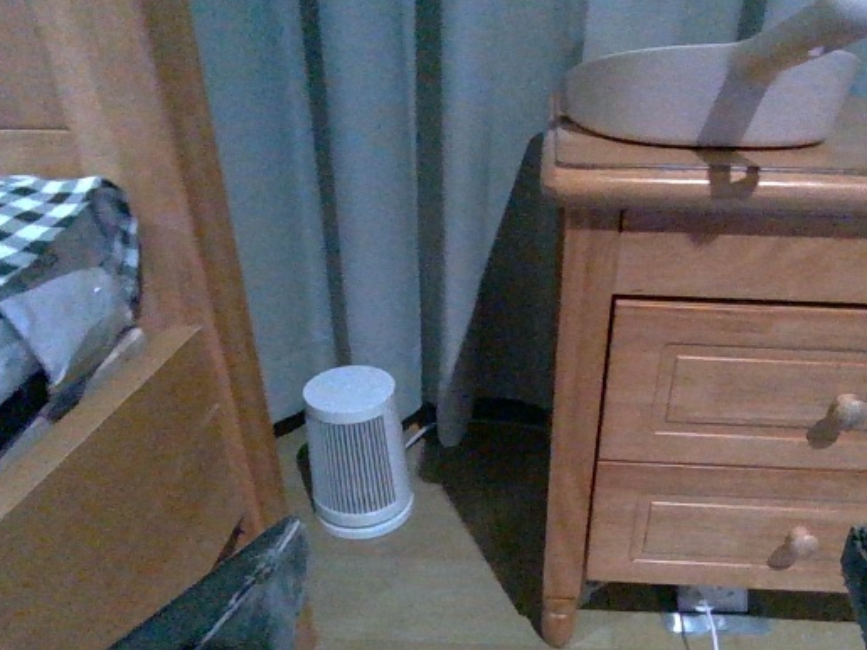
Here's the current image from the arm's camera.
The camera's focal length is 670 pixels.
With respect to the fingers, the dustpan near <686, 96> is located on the right.
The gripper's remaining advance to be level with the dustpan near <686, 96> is 41.6 centimetres.
